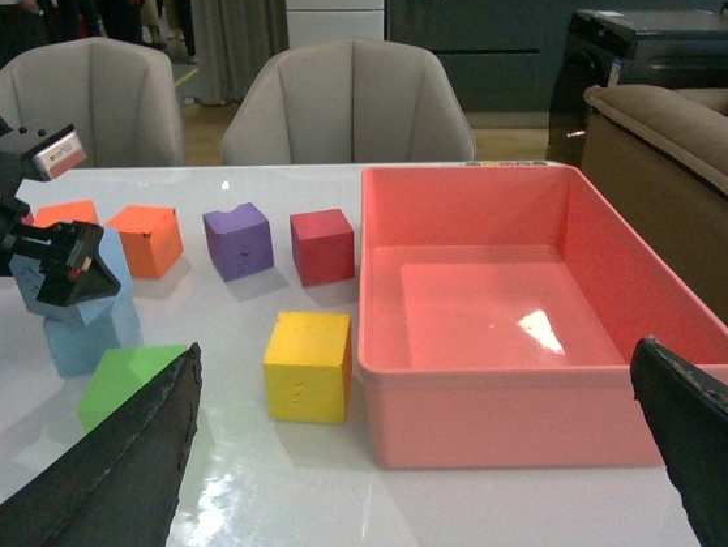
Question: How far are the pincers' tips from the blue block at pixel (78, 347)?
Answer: Roughly 42.6 centimetres.

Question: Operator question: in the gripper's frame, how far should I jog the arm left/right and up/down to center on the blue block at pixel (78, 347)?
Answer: 24.4 centimetres to the left, 23.2 centimetres down.

